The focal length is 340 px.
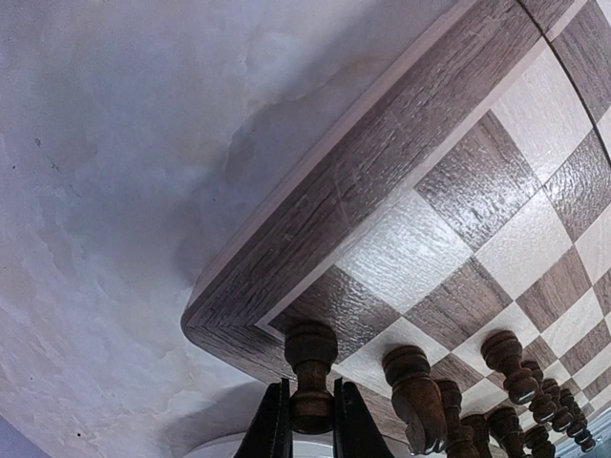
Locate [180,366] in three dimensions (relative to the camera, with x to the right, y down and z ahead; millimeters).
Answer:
(-62, 67, 148)

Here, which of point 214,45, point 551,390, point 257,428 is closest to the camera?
point 257,428

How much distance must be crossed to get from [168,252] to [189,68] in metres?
0.067

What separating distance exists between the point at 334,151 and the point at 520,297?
84 mm

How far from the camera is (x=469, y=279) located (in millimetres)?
97

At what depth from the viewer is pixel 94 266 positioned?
12.3 centimetres

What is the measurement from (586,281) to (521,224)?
0.167ft

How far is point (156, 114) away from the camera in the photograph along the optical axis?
0.097 metres

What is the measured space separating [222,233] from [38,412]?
25.3 cm

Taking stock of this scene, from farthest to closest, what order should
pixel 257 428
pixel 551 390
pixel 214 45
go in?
pixel 551 390, pixel 214 45, pixel 257 428

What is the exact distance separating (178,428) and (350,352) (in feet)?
0.471

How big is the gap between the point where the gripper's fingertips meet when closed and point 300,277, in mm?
37

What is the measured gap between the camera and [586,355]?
0.122m

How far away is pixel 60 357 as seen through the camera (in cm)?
15.0

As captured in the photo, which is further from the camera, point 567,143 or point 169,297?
point 169,297

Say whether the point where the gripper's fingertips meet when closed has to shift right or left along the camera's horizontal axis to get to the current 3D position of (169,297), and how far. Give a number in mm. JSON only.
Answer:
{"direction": "left", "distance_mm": 58}

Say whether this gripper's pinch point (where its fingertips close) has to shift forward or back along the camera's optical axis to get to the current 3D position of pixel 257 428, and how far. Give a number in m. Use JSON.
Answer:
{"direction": "back", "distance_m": 0.027}

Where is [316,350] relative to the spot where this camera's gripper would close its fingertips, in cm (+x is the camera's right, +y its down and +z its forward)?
(0.2, -1.5, 0.1)

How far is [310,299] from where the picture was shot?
99 millimetres

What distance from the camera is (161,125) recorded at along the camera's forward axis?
9.9cm

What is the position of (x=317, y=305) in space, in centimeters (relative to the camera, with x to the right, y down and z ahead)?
(0.3, 2.3, 10.0)

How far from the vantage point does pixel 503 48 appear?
0.066m

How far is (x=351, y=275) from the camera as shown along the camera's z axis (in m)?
0.095

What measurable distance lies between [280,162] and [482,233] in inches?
2.59

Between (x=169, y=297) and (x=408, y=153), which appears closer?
(x=408, y=153)

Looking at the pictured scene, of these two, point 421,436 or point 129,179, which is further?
point 129,179

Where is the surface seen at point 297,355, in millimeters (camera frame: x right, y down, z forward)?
(-3, 37, 95)
